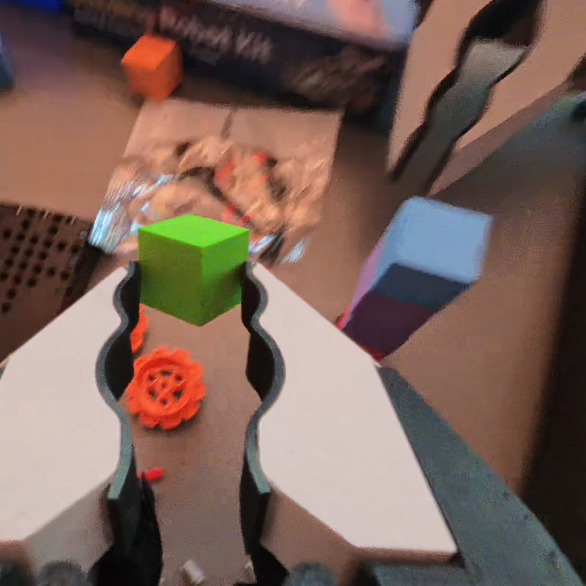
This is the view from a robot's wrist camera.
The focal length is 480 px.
The point at (381,164) sits 31.4 cm from the camera.
The camera's distance to the point at (515,312) comes out to 28.5 cm.
As the crow flies, the point at (322,389) to the point at (515,312) is 22.3 cm.
The point at (438,42) and the point at (381,164) are 8.7 cm apart.
Between the point at (377,325) and the point at (322,389), the one that comes first in depth is the point at (322,389).
Between the point at (339,177) and the point at (377,325), the distance is 12.7 cm.
The camera sees the point at (438,42) at a depth of 23.4 cm.
